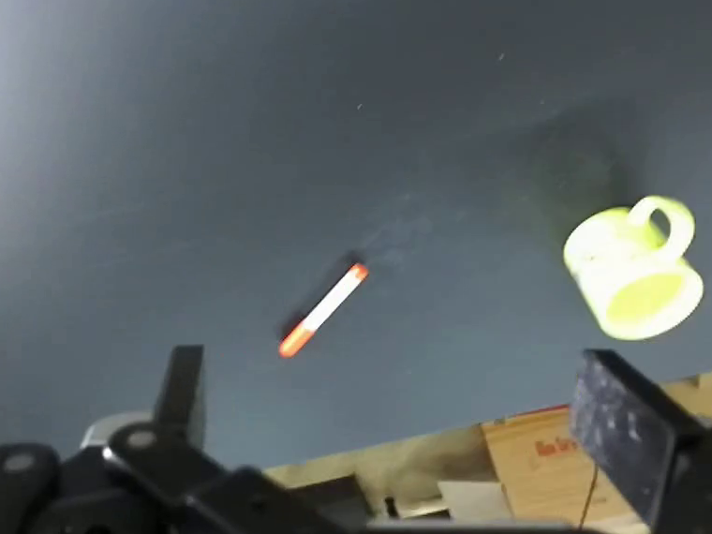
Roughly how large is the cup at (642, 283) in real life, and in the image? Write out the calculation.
Actual size ≈ 12.6 cm
Edges: (618, 207), (659, 333)
Size in the image = √((659 - 618)² + (333 - 207)²) = 133 px
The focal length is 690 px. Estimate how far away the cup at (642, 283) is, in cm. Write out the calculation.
Depth = focal length × actual size / size in the image = 690 × 12.6 / 133 = 65.4 cm
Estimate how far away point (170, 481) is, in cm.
10.4
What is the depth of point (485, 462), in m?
2.219
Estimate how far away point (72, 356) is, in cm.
79.1
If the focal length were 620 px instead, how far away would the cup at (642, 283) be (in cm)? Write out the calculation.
Depth = focal length × actual size / size in the image = 620 × 12.6 / 133 = 58.7 cm
